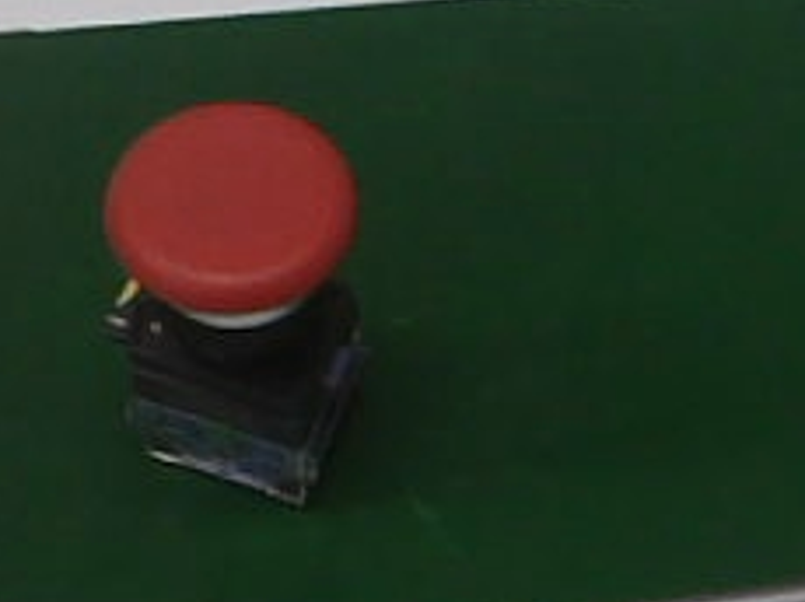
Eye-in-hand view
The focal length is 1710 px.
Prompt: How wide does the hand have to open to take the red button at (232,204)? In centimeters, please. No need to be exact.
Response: 4 cm

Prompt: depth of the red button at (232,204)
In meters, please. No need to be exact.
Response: 0.26 m

